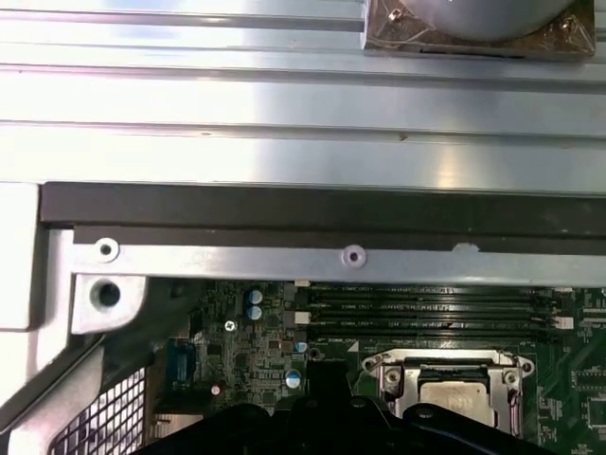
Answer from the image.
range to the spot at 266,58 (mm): 260
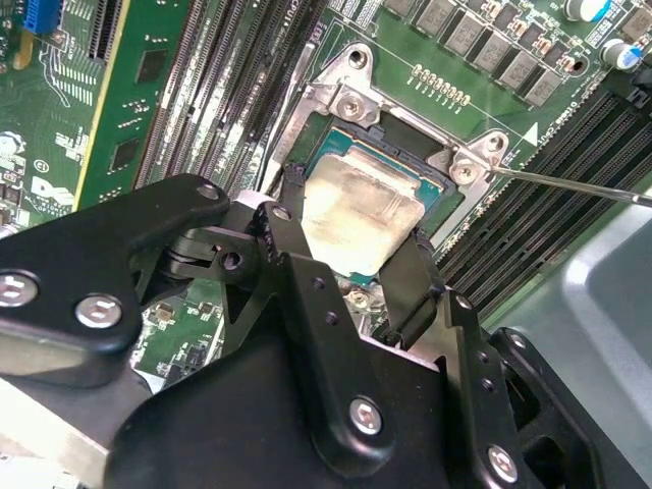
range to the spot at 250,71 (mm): 126
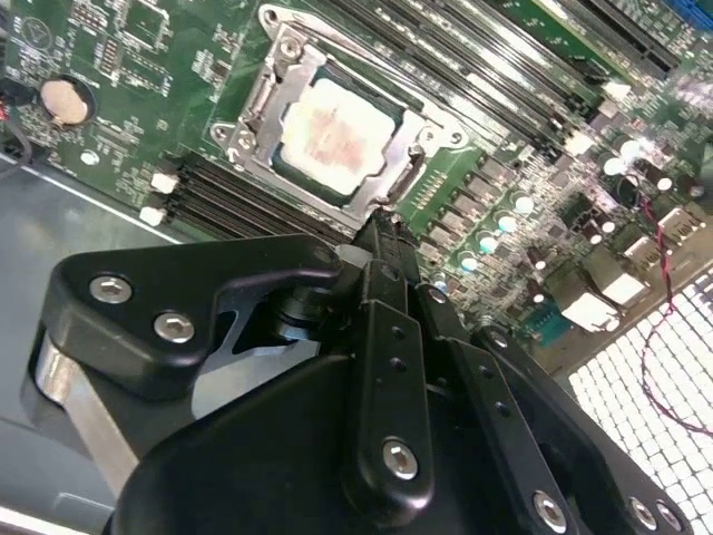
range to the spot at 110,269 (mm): 74
